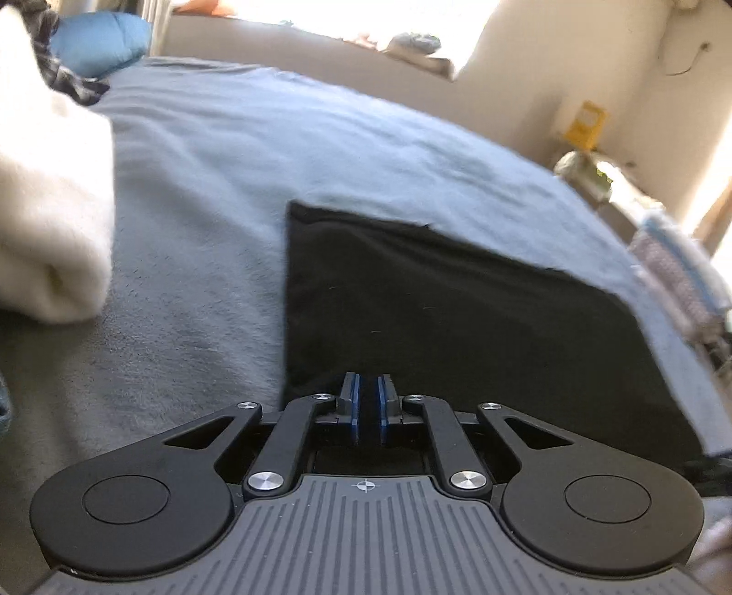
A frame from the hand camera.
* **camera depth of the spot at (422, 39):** 1.39 m
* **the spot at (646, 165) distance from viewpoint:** 1.38 m
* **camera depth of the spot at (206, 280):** 0.19 m
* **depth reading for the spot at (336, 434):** 0.10 m
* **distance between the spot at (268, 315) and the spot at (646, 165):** 2.19 m
